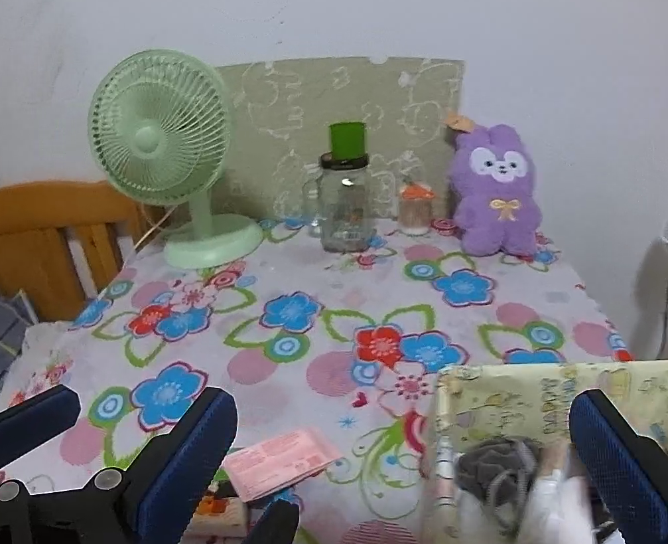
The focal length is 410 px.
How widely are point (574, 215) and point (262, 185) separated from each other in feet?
1.92

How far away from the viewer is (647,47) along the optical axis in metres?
0.49

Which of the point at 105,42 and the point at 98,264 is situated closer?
the point at 105,42

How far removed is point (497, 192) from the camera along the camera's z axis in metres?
0.56

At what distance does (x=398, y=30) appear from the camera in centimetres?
56.7

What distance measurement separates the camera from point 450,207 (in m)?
0.70

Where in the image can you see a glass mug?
(344, 204)

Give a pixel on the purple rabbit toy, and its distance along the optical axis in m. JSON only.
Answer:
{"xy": [495, 190], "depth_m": 0.556}

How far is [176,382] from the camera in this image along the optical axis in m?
0.39

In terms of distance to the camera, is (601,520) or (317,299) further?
(317,299)

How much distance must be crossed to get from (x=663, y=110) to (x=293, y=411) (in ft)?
2.63

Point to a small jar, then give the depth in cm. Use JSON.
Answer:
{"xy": [417, 210], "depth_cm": 62.4}

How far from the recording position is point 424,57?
582 millimetres

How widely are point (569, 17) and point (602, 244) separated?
451 mm

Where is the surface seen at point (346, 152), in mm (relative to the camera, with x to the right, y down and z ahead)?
(14, -163, 545)

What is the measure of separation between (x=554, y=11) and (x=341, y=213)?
0.49 meters

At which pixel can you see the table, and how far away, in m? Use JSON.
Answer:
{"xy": [300, 353], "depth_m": 0.420}

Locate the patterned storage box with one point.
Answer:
(565, 400)

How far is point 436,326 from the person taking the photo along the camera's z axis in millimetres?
441

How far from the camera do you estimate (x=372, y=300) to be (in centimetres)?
49.6

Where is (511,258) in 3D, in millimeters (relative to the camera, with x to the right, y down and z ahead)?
(260, -21, 563)

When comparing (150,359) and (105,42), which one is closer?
(150,359)
